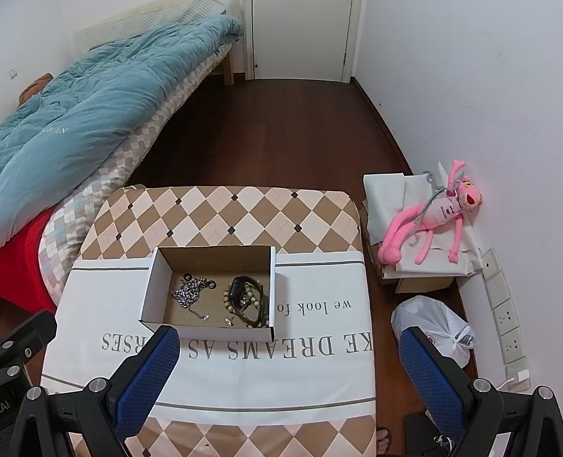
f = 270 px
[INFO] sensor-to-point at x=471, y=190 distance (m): 0.652
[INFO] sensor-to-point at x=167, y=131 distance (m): 1.559
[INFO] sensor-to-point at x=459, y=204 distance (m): 0.698
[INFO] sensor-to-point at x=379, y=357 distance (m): 0.727
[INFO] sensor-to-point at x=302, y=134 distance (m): 1.514
